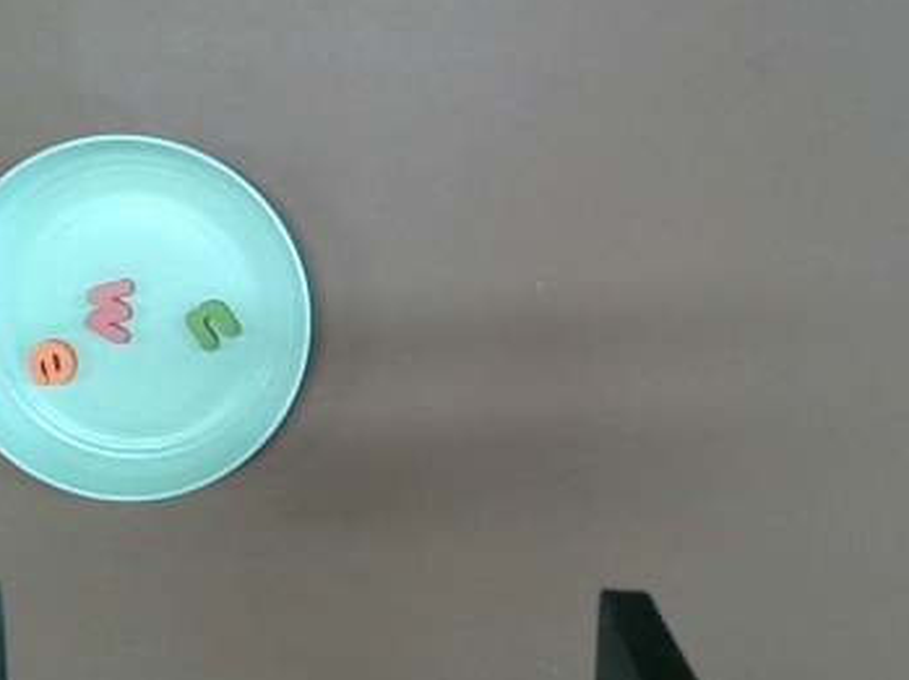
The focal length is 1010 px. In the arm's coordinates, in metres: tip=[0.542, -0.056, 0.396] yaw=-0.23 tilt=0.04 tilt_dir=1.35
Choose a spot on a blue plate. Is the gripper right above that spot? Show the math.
Blue plate: at (123, 319)
Where the gripper would land: (350, 294)
Error right in the image: about -0.124 m
Error up in the image: about -0.011 m
Image right, in the arm's axes = (cos(yaw), sin(yaw)) = (cos(-0.23), sin(-0.23)) = (0.974, -0.228)
Image up, in the arm's axes = (-sin(yaw), cos(yaw)) = (0.228, 0.974)
Move = error right * image right + error up * image up = -0.124 * (0.974, -0.228) + (-0.011) * (0.228, 0.974) = (-0.123, 0.018) m
Goal = tip + move = (0.542, -0.056) + (-0.123, 0.018) = (0.419, -0.038) m
Length of the move = sqrt((-0.123)^2 + 0.018^2) = 0.124 m
Lined up (within 0.02 m)? 0.124 >= 0.02, so no
